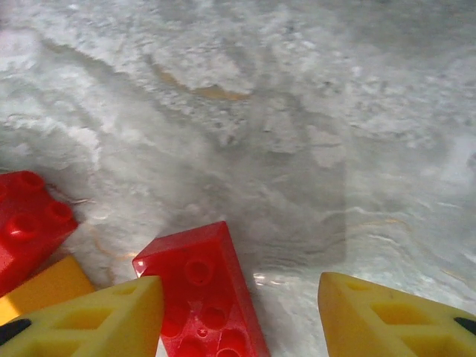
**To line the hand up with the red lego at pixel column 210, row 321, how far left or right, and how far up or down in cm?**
1.1 centimeters left and 1.3 centimeters down

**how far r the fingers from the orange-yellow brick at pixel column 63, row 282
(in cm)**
7.2 centimeters

